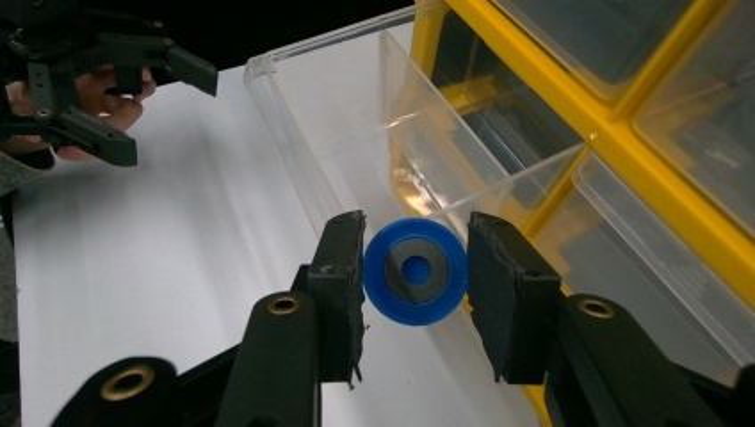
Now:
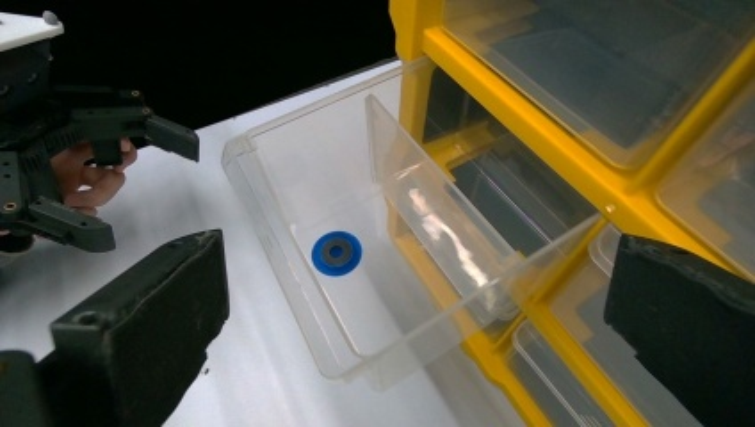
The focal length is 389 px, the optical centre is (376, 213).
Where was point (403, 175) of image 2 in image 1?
[409, 116]
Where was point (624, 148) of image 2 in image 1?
[609, 84]
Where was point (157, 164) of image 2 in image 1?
[172, 103]
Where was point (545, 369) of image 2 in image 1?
hidden
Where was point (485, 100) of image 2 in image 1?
[491, 39]
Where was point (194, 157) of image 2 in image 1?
[212, 91]
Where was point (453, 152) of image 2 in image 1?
[458, 101]
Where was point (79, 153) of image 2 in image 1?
[101, 80]
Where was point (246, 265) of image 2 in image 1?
[253, 204]
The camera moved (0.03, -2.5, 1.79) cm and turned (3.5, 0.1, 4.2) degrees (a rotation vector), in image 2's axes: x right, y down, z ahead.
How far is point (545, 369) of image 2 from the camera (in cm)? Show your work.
Match in image 1: hidden, so can't triangulate
Estimated depth ≈ 21.3 cm
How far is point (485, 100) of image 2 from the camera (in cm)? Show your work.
Match in image 1: (491, 39)
Lens distortion: small
With the camera's turn undone = (491, 39) rotated by (-3.5, -0.1, -4.2) degrees = (475, 59)
Parallax in y = 59 − 100 = -41 px
Pixels from centre = 59 − 213 = -154 px
Depth = (focal length × move down − pixels from centre × move ahead) ÷ parallax = (389 × (-2.5) − (-154) × 1.79) ÷ (-41) = (-972.5 − (-275.66)) ÷ (-41) = -696.84 ÷ (-41) = 17.0 cm
